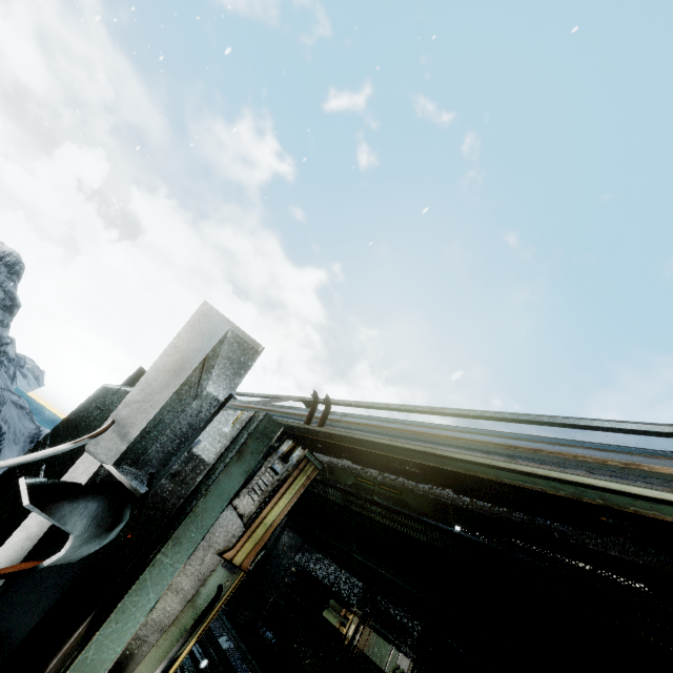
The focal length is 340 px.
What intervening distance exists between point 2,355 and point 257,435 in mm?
14014

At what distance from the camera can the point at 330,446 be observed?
700cm

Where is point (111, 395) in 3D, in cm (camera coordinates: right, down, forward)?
(-402, 106, 602)

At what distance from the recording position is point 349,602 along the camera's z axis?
9406mm

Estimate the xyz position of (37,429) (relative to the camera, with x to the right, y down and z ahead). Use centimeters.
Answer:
(-1162, 361, 1307)

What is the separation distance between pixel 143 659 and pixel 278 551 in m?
11.6

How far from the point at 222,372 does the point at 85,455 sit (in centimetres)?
68

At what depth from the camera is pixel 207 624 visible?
1586 mm

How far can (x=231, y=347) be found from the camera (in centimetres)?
147

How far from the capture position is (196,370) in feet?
4.58

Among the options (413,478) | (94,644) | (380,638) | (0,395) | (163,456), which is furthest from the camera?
(0,395)

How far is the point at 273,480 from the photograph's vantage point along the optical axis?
1833 millimetres

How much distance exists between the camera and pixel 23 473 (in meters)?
5.42

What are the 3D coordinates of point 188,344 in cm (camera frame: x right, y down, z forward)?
(-58, 3, 133)

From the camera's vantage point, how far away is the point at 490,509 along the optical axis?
5305mm

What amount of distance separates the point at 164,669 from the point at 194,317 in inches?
60.2

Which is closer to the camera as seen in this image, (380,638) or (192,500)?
(192,500)

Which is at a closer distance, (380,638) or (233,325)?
(233,325)

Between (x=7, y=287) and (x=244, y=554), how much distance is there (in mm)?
15040

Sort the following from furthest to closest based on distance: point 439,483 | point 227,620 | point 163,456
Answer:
point 227,620
point 439,483
point 163,456

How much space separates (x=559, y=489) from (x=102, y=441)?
5.34 ft

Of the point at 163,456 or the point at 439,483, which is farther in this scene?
the point at 439,483

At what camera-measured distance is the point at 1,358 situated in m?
11.1
